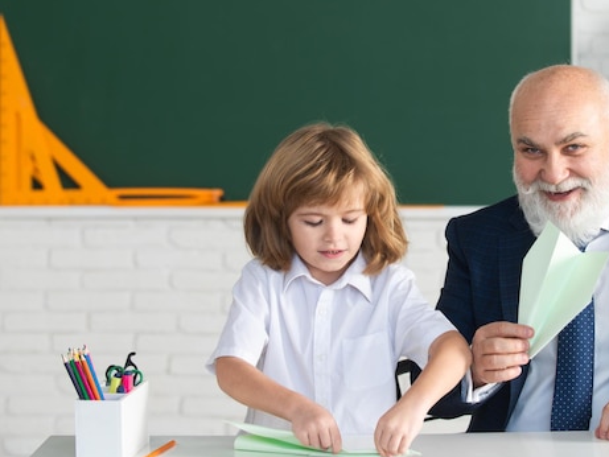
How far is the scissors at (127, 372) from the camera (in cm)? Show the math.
Edge pixels: (128, 353), (127, 393)
Actual span across the line of sight ≈ 5.5 cm
Span in the image = √((128 - 127)² + (393 - 353)²) = 40 px
Focal length ≈ 1120 px
Depth = focal length · actual span / span in the image = 1120 · 5.5 / 40 = 154.0 cm
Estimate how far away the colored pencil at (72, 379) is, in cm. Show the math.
Edge pixels: (63, 354), (83, 399)
Actual span across the line of sight ≈ 6.5 cm
Span in the image = √((83 - 63)² + (399 - 354)²) = 49 px
Depth = focal length · actual span / span in the image = 1120 · 6.5 / 49 = 148.6 cm
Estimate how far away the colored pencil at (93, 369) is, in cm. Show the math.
Edge pixels: (84, 345), (103, 399)
Actual span across the line of sight ≈ 7.7 cm
Span in the image = √((103 - 84)² + (399 - 345)²) = 57 px
Depth = focal length · actual span / span in the image = 1120 · 7.7 / 57 = 151.3 cm
